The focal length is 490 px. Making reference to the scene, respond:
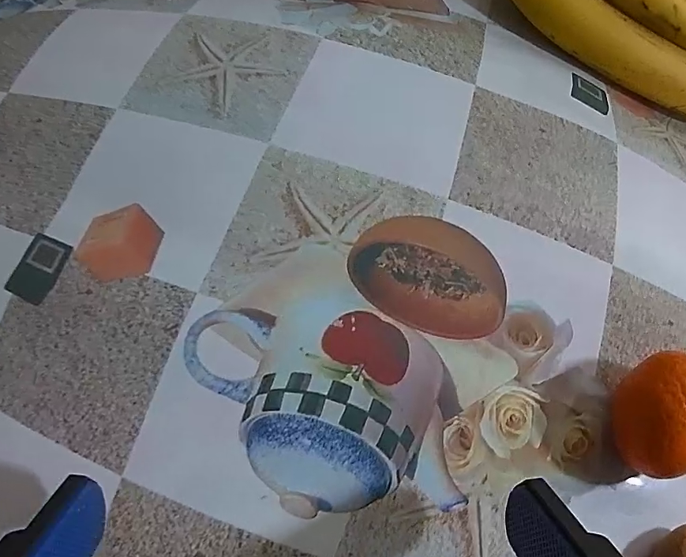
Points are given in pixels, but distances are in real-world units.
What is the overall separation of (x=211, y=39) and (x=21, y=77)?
9.5cm

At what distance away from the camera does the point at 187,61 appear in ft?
0.609

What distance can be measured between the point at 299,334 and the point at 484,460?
6.8 cm

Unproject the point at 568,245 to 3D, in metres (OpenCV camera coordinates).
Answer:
(0.083, -0.014, 0.164)

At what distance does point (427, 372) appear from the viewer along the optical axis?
0.472 feet

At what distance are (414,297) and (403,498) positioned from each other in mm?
62

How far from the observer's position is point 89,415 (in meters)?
0.130

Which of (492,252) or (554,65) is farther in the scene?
(554,65)

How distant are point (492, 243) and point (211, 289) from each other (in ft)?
0.313

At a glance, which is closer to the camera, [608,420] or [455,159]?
[608,420]

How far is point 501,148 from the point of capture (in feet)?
0.585

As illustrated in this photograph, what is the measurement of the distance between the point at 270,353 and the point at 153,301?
0.042 metres

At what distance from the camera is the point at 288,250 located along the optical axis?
15.6 centimetres

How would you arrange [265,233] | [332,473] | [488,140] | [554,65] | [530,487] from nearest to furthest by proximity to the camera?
[530,487] → [332,473] → [265,233] → [488,140] → [554,65]

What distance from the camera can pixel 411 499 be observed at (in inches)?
5.07

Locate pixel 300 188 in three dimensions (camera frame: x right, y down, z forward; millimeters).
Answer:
(-14, -31, 165)

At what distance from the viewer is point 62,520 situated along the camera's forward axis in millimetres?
78

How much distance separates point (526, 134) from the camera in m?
0.183

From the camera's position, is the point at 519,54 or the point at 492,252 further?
the point at 519,54

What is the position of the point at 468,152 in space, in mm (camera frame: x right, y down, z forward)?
(48, -48, 176)

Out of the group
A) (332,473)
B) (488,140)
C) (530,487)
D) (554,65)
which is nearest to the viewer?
(530,487)

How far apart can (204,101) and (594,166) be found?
159mm

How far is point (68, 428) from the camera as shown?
12.8 cm
